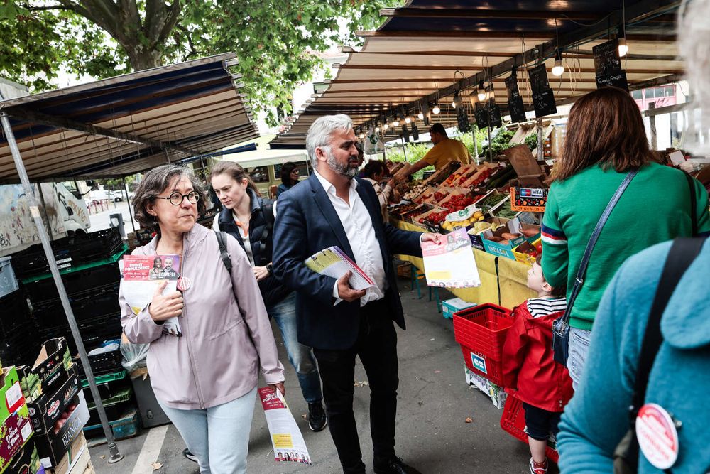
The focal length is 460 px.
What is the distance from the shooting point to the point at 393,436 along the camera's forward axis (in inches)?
110

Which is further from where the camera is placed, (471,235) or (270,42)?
(270,42)

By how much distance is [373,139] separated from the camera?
429 inches

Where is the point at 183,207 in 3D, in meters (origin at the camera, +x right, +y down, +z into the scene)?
(-0.83, -0.14, 2.21)

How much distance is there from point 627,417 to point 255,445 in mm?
3233

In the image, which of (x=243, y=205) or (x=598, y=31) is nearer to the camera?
(x=243, y=205)

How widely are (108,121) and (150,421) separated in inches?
137

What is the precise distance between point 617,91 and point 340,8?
32.4ft

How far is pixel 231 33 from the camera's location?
9.95 metres

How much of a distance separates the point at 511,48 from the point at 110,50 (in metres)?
12.0

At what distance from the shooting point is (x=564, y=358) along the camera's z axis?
6.60ft

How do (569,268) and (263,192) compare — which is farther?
(263,192)

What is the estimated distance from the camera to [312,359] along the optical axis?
3.57 meters

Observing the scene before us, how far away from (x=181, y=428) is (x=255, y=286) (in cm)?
76

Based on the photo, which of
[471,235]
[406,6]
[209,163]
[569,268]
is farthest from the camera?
[209,163]

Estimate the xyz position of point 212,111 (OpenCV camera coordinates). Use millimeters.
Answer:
(-2327, -2042, 7438)

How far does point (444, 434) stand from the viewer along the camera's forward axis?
329 centimetres

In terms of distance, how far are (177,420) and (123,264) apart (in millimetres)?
785

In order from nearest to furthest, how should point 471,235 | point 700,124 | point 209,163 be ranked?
1. point 700,124
2. point 471,235
3. point 209,163

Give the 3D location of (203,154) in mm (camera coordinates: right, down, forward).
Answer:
(-4929, -2678, 14797)

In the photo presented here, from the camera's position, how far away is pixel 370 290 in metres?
2.45

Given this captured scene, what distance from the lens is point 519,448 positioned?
3025mm

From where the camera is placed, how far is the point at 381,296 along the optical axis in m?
2.50
